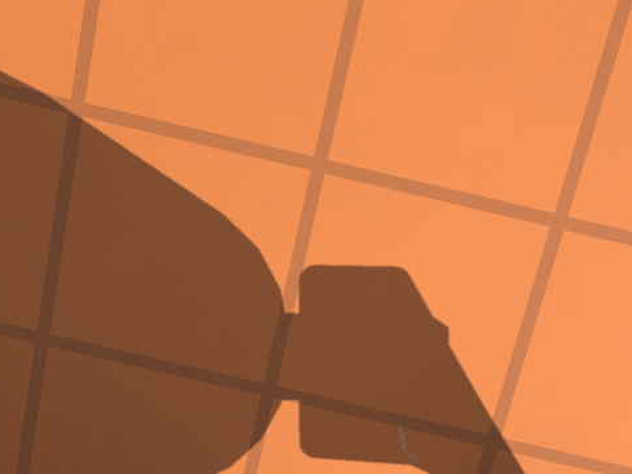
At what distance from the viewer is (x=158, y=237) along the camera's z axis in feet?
0.390

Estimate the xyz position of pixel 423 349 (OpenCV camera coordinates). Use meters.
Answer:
(0.020, 0.021, 0.119)

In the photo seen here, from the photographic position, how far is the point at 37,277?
12.2cm

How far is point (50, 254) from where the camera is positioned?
0.397ft

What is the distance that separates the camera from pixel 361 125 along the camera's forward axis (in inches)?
4.42

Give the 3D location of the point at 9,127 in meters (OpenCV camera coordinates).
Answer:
(-0.054, -0.019, 0.117)

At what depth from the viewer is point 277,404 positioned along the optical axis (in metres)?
0.123

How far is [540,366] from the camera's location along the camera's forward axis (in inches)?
4.65

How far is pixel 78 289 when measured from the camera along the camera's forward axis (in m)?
0.122

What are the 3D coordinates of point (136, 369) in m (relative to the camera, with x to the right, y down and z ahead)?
(-0.034, 0.025, 0.124)

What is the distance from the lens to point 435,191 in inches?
4.47

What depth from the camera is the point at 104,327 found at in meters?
0.123

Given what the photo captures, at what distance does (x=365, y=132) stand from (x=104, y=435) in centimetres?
7.7
